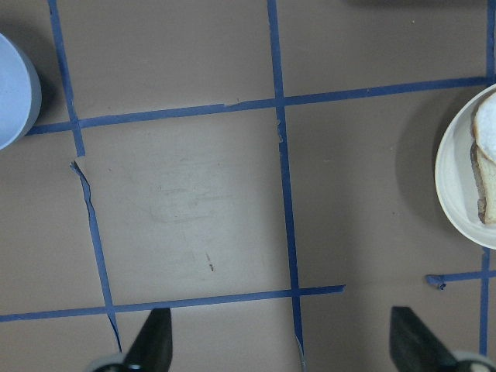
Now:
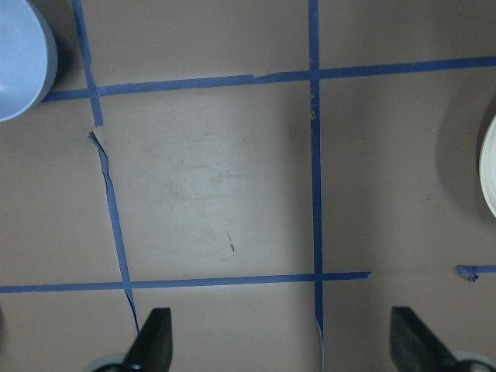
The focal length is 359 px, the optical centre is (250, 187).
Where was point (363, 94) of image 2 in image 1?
[325, 118]
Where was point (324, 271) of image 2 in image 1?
[300, 286]
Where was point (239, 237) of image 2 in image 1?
[217, 257]
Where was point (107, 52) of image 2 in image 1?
[88, 87]
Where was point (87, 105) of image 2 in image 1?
[69, 136]
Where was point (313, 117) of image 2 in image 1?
[281, 140]
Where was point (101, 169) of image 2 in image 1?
[83, 196]
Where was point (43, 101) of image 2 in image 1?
[27, 134]
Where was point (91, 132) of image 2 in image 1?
[73, 162]
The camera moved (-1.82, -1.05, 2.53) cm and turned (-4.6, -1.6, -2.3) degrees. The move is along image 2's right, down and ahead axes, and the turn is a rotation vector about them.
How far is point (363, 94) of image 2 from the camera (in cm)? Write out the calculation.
Same point in image 1: (325, 118)
Lens distortion: small
Without the rotation = (325, 118) rotated by (4.6, 1.6, 2.3) degrees = (340, 90)
Disparity in x = 340 - 363 = -23 px
Pixels from centre = 340 - 250 = 90 px
Depth = (focal length · move right - pixels from centre · move ahead) / disparity = (359 · (-1.82) - 90 · 2.53) / (-23) = (-653.38 - 227.7) / (-23) = -881.08 / (-23) = 38.3 cm
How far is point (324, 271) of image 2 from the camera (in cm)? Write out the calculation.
Same point in image 1: (300, 286)
Lens distortion: small
Without the rotation = (300, 286) rotated by (4.6, 1.6, 2.3) degrees = (306, 258)
Disparity in x = 306 - 324 = -18 px
Pixels from centre = 306 - 250 = 56 px
Depth = (focal length · move right - pixels from centre · move ahead) / disparity = (359 · (-1.82) - 56 · 2.53) / (-18) = (-653.38 - 141.68) / (-18) = -795.06 / (-18) = 44.2 cm
